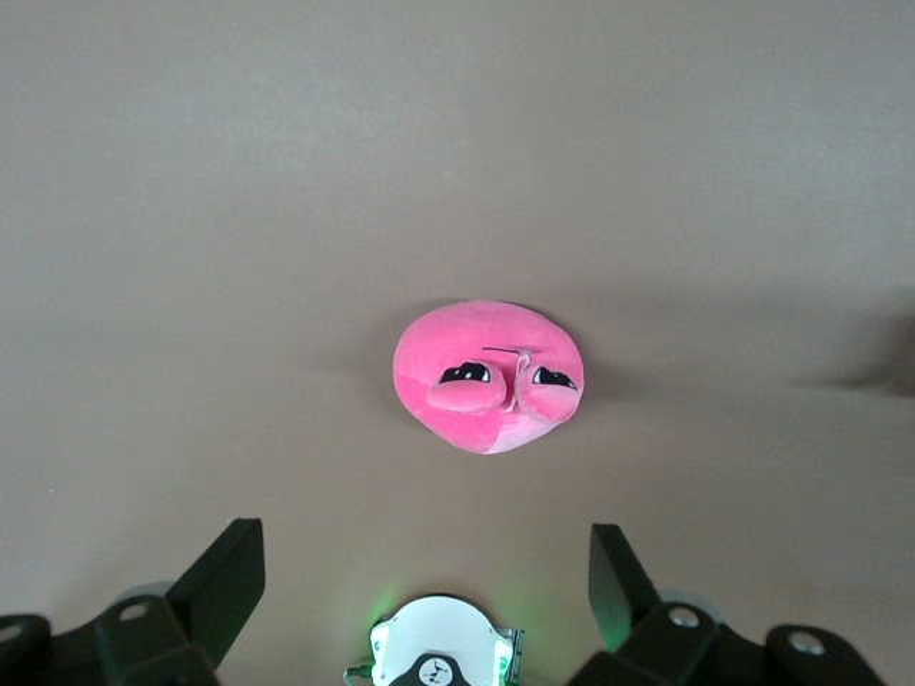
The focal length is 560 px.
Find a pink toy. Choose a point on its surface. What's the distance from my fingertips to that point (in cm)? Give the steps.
Where the fingertips would meet: pixel (426, 558), depth ≈ 16.4 cm
Pink toy: pixel (488, 372), depth ≈ 44.8 cm
Forward = object depth - fingertip depth = 44.8 - 16.4 = 28.4 cm
Right of the fingertips ≈ 3.2 cm
Down from the fingertips ≈ -4.4 cm
Straight-line distance = √(forward² + right² + down²) = √(28.4² + 3.2² + (-4.4)²) = 28.9 cm
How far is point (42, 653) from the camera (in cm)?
10.0
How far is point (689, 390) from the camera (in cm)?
59.9
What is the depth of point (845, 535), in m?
0.63
